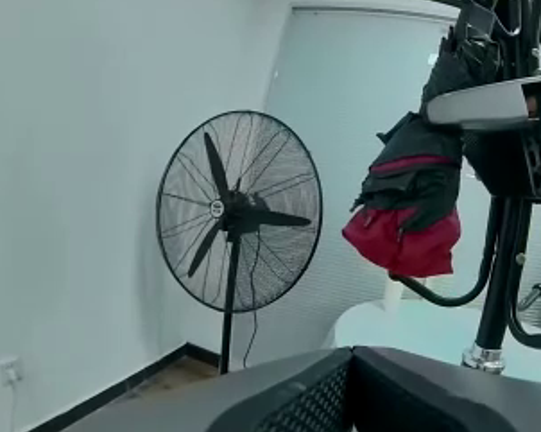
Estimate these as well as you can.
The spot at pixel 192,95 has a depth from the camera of 1.47 m.
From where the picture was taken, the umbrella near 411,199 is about 0.18 m away.
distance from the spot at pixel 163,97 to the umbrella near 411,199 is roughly 1.42 m
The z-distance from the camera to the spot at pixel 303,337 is 1.47 m.
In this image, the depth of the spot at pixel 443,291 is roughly 1.17 m.
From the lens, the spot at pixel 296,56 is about 1.55 m away.
